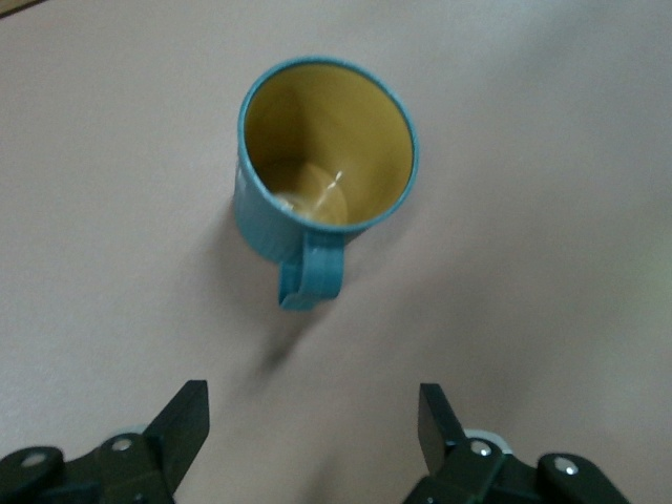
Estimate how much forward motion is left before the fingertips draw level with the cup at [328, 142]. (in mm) Approximately 94 millimeters.
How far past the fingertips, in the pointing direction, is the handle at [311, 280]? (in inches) Approximately 0.5 inches.
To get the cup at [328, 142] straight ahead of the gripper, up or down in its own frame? Up.
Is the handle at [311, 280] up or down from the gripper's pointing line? Up.
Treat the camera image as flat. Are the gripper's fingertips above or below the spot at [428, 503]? Above.
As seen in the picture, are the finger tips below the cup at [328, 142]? Yes.
